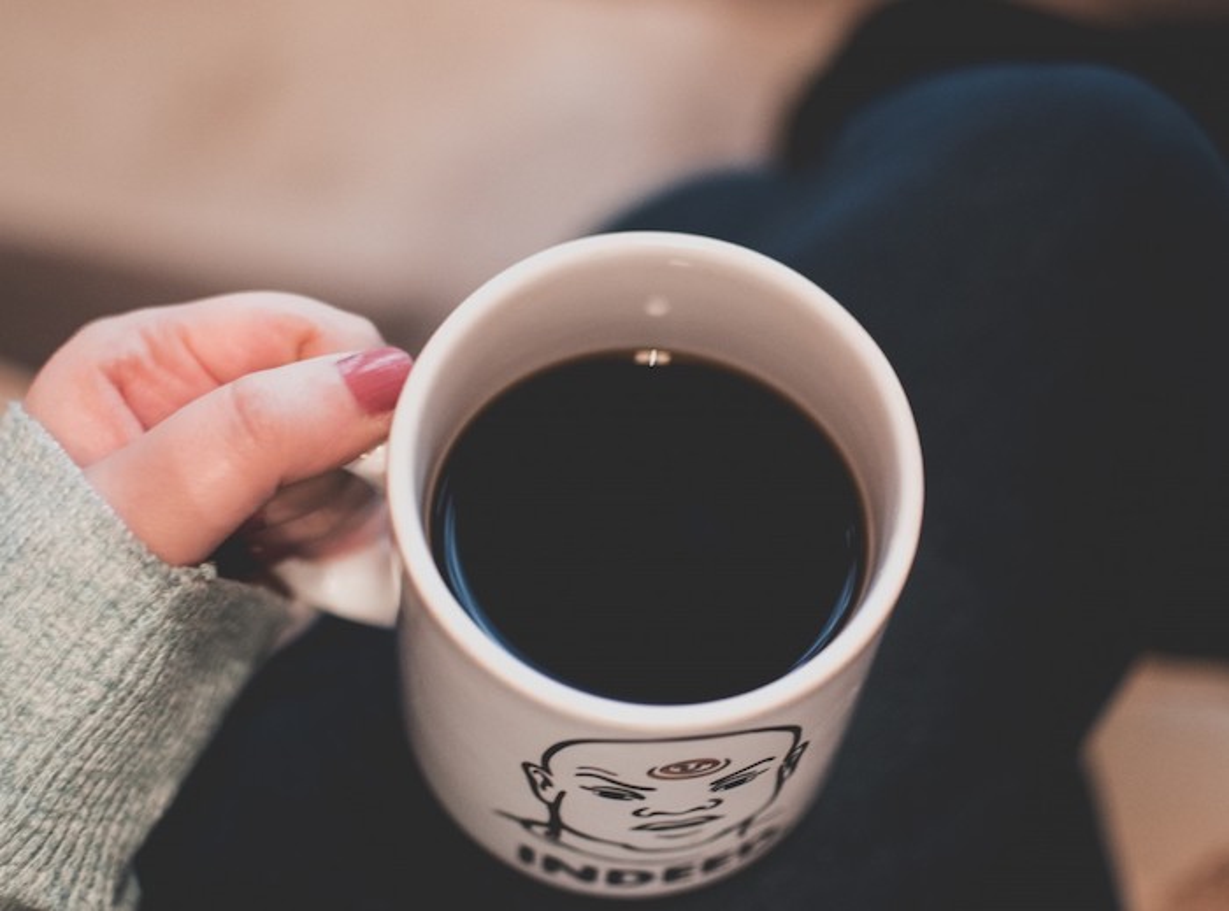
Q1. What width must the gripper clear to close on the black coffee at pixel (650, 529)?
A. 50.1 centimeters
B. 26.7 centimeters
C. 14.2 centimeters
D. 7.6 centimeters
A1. D.

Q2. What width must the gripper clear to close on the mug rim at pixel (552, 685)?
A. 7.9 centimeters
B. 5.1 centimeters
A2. A.

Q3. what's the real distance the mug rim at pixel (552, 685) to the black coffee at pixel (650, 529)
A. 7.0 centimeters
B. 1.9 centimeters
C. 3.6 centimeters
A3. A.

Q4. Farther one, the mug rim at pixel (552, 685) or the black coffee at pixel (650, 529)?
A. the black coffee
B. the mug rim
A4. A.

